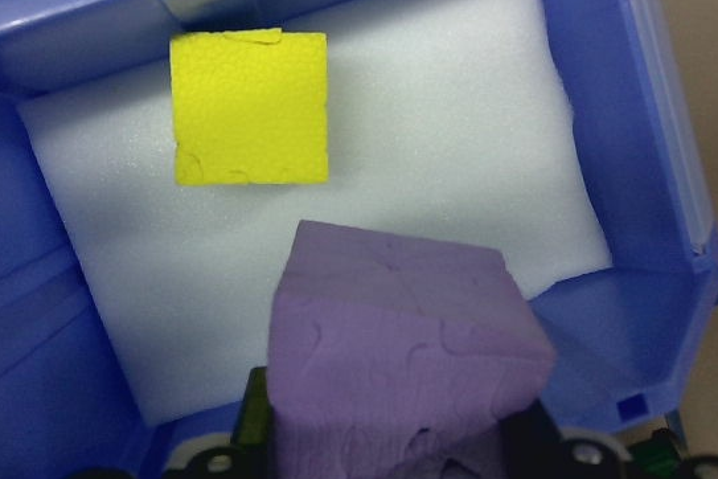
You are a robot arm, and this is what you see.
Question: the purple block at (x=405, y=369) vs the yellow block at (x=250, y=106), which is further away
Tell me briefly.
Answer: The yellow block, by depth.

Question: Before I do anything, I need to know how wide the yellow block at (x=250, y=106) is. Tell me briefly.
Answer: 60 millimeters, roughly.

